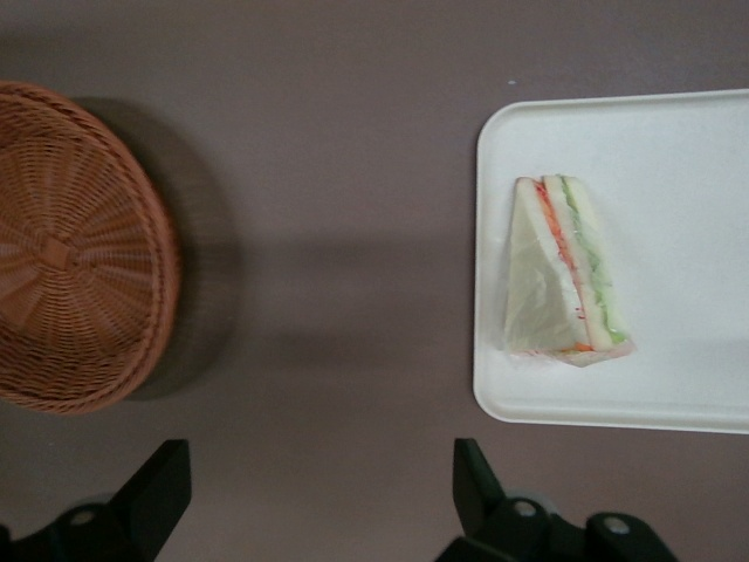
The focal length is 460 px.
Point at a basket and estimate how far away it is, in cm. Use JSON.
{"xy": [89, 264], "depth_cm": 43.1}
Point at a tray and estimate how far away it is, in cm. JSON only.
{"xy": [661, 160], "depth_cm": 34.6}
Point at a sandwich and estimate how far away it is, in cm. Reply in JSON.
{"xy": [563, 316], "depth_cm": 31.1}
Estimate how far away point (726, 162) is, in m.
0.339
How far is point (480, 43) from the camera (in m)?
0.350
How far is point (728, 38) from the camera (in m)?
0.323
